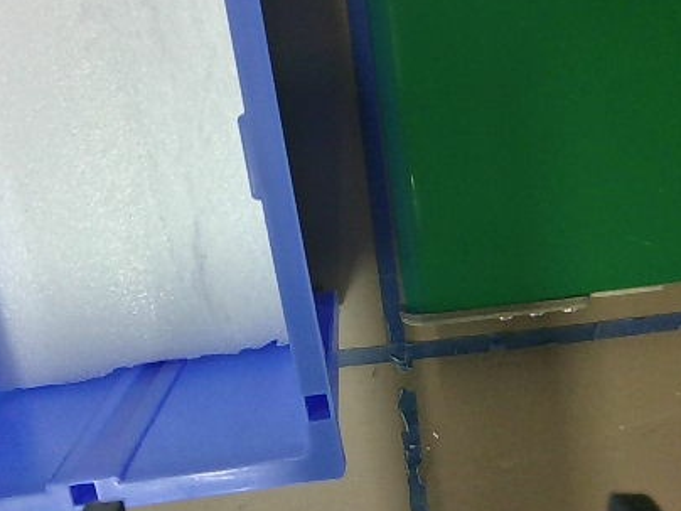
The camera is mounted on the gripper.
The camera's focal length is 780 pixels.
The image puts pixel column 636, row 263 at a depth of 34.4 cm.
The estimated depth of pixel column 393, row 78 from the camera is 32.8 cm.
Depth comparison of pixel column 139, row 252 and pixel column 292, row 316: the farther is pixel column 139, row 252.
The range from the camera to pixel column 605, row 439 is 44.3 cm.
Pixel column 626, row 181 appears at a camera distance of 33.6 cm.
